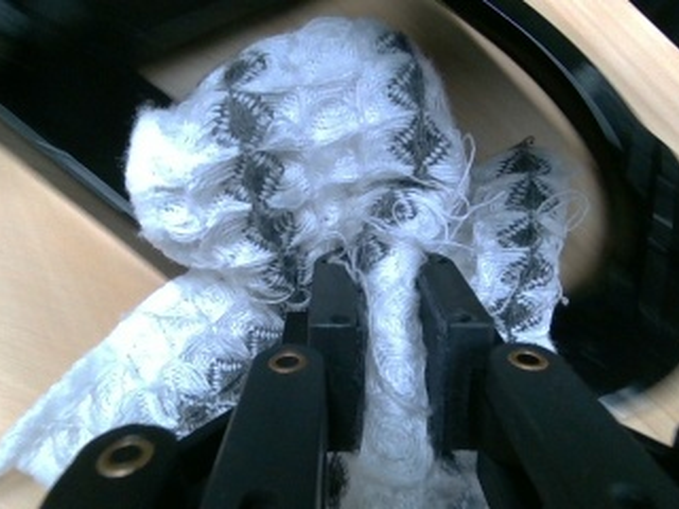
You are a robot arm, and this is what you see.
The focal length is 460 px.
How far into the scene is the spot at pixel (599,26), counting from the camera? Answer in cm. 32.6 cm.
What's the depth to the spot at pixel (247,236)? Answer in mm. Somewhere near 94 mm.
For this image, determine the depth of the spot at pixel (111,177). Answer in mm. 107 mm from the camera.
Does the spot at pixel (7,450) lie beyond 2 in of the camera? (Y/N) Y
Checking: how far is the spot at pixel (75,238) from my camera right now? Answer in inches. It's roughly 4.5 in from the lens.
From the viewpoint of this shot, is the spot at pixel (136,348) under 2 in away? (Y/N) N
